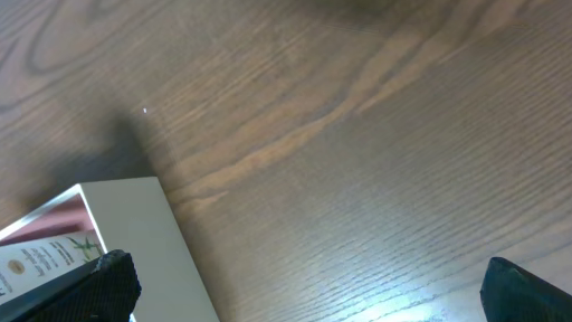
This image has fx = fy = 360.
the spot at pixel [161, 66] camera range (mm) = 369
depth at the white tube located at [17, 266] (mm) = 255
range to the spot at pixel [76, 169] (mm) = 406
